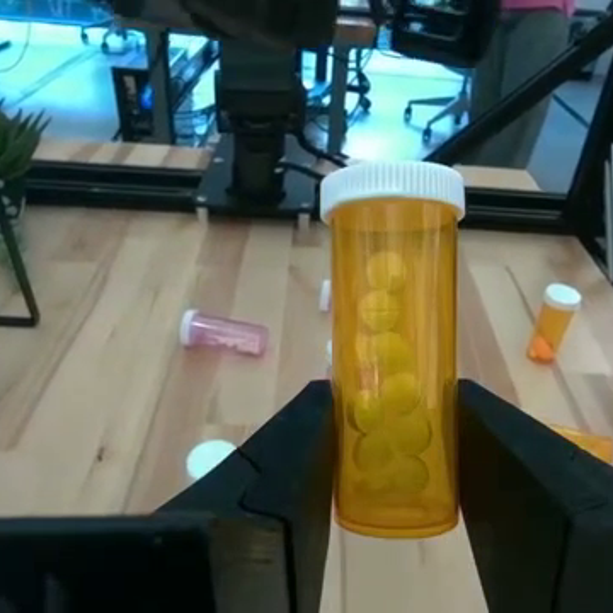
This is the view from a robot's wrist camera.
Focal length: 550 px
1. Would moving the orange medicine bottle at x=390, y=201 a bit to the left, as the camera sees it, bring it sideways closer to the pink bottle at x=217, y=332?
yes
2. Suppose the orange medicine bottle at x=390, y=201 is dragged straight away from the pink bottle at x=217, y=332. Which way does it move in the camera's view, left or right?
right
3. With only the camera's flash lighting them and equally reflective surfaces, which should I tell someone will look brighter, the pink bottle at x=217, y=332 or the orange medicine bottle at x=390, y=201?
the orange medicine bottle
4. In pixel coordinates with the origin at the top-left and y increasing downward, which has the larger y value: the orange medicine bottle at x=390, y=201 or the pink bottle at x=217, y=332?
the pink bottle
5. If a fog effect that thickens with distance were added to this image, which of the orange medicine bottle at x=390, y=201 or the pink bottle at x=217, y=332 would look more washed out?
the pink bottle
